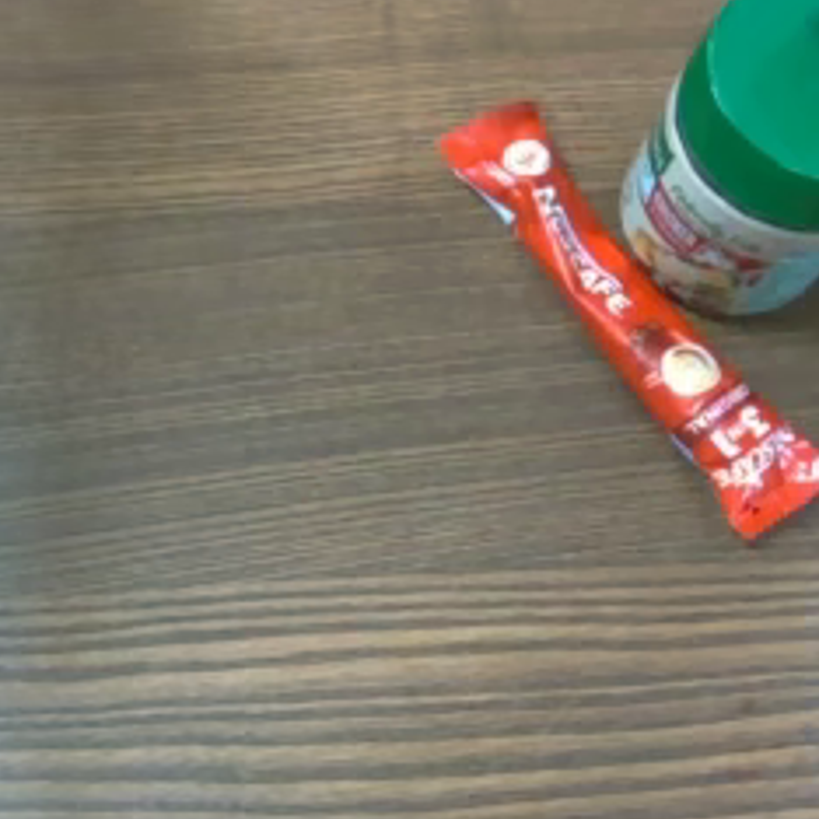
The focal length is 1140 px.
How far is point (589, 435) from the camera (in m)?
0.34
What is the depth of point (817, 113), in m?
0.28
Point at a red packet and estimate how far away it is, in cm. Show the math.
Position in the image: (764, 463)
Edge pixels: (472, 124), (793, 508)
Span in pixels = √((793 - 472)² + (508 - 124)²) = 500 px
True span ≈ 15.3 cm
Distance from the camera = focal length × true span / span in pixels = 1140 × 15.3 / 500 = 34.9 cm
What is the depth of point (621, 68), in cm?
38.0
